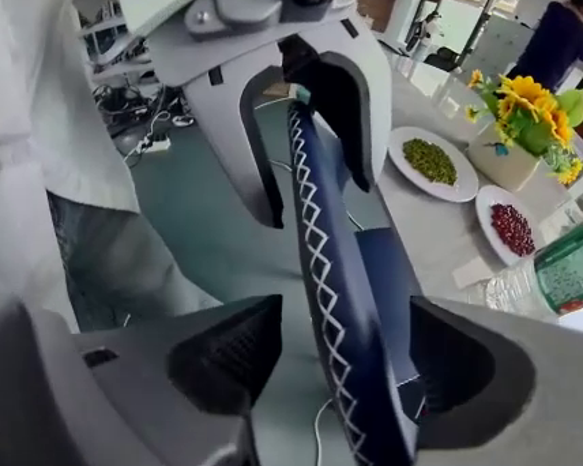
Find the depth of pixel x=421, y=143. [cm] Roughly 24.5 centimetres
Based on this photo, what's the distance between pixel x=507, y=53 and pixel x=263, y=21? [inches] Roughly 145.6 inches
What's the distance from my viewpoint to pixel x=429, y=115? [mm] Roughly 317 millimetres
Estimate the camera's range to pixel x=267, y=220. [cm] Roughly 12.5 centimetres
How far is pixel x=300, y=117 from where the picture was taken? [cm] Roughly 12.7 centimetres
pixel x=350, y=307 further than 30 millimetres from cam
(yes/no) Yes
